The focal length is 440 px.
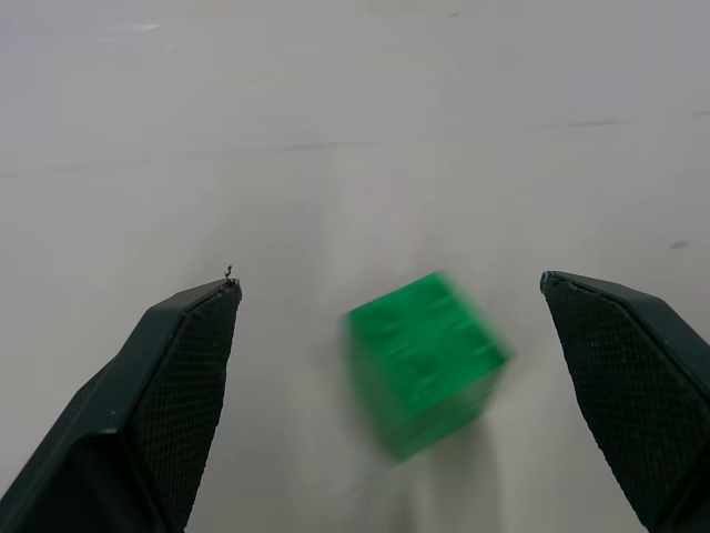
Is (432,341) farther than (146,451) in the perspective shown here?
Yes

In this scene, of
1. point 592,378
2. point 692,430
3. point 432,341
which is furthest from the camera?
point 432,341

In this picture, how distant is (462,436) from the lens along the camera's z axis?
137 millimetres

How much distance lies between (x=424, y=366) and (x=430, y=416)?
0.047 feet

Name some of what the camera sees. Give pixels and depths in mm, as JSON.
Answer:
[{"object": "block", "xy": [427, 364], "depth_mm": 111}]

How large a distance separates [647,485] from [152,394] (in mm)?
76

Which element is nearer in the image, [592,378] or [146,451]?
[146,451]

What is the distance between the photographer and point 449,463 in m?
0.133

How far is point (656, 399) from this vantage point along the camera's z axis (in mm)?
65

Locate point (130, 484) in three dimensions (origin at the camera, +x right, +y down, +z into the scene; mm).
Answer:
(-30, 29, 59)

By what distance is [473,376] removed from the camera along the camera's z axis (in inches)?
4.35

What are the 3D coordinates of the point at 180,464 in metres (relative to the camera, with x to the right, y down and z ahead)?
(-0.027, 0.030, 0.067)

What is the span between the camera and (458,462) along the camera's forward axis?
0.435 feet

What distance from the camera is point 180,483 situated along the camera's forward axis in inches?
2.64

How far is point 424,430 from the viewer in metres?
0.120

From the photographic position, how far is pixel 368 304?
123 mm
